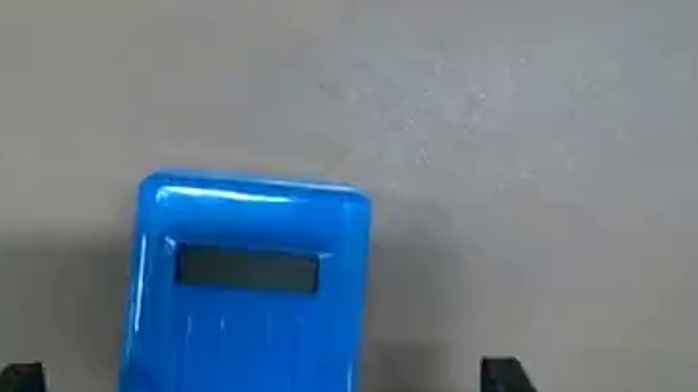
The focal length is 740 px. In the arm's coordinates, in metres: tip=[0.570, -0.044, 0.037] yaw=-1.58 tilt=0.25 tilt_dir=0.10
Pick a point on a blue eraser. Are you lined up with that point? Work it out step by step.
Blue eraser: pixel (238, 379)
Where the gripper would land: (270, 366)
Offset right in the image ~ -0.006 m
Offset up in the image ~ -0.002 m
Image right, in the arm's axes = (cos(yaw), sin(yaw)) = (cos(-1.58), sin(-1.58)) = (-0.009, -1.000)
Image up, in the arm's axes = (-sin(yaw), cos(yaw)) = (1.000, -0.009)
Move = offset right * image right + offset up * image up = -0.006 * (-0.009, -1.000) + (-0.002) * (1.000, -0.009) = (-0.002, 0.006) m
Target = tip + move = (0.570, -0.044) + (-0.002, 0.006) = (0.568, -0.038) m
Distance to move = sqrt((-0.002)**2 + 0.006**2) = 0.006 m
Lined up (within 0.02 m)? 0.006 < 0.02, so yes
